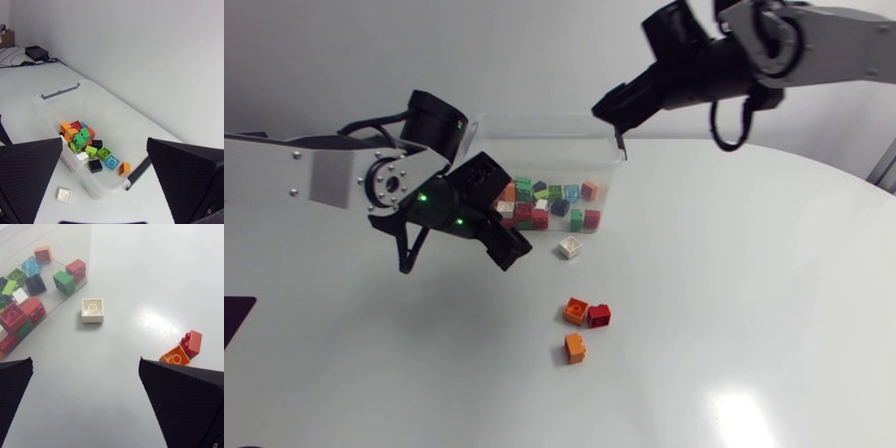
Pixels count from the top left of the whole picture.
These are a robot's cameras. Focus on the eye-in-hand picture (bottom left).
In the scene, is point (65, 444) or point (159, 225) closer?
point (65, 444)

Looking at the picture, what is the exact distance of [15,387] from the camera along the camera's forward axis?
79mm

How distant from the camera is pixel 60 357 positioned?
236mm

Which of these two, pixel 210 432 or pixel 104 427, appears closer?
pixel 210 432

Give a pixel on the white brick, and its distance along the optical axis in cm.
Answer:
(92,310), 25.7 cm

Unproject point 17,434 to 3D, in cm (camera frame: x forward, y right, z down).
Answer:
(18.1, -12.3, 14.3)

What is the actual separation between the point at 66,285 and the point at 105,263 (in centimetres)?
11.7

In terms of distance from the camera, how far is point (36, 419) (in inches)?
7.68

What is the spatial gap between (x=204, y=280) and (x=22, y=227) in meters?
0.353

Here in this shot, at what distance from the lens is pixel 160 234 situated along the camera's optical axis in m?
0.385

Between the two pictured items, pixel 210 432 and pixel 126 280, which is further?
pixel 126 280

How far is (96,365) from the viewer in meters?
0.234

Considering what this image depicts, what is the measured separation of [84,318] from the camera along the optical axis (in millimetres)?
247

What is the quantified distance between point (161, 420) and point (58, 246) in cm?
20.1

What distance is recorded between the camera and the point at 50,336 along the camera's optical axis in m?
0.249

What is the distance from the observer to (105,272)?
311mm

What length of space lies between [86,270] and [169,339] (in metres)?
0.178

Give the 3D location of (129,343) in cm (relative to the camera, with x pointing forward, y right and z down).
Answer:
(25.0, 2.6, 1.1)
